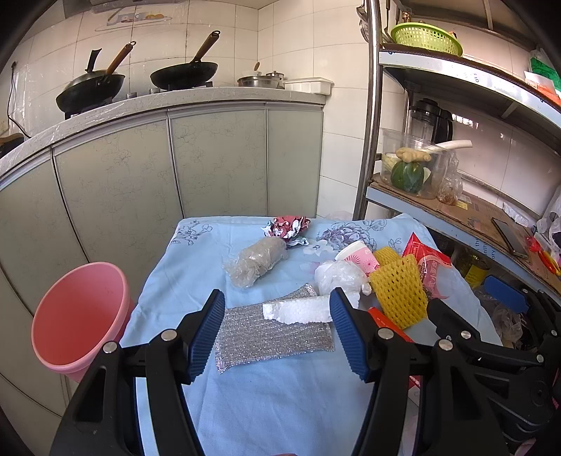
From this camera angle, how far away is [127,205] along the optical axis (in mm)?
565

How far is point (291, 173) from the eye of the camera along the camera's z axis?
102.3cm

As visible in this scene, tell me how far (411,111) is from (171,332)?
84.9 cm

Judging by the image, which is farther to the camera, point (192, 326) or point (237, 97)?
point (237, 97)

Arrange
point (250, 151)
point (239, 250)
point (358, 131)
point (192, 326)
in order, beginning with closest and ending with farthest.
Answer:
point (192, 326)
point (239, 250)
point (250, 151)
point (358, 131)

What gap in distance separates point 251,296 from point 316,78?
1.002 m

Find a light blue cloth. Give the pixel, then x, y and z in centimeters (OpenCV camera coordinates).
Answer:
(266,396), at (-1.2, 15.0, 16.4)

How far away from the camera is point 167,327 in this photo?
22.3 cm

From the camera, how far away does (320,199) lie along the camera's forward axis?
1.253m

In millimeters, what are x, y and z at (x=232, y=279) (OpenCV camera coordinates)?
(-58, 52, 262)

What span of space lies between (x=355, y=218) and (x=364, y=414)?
0.566 meters

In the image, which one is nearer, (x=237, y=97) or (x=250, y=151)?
(x=237, y=97)

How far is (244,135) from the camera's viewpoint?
75.8cm

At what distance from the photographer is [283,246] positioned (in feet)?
1.057

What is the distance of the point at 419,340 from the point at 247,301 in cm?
22.8

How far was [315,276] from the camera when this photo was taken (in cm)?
26.7

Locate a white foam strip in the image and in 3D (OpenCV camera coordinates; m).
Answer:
(298, 310), at (0.020, 0.076, 0.217)

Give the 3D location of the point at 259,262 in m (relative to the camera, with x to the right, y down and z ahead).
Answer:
(-0.026, 0.032, 0.287)

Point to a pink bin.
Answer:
(77, 312)

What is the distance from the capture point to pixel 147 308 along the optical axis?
234 millimetres
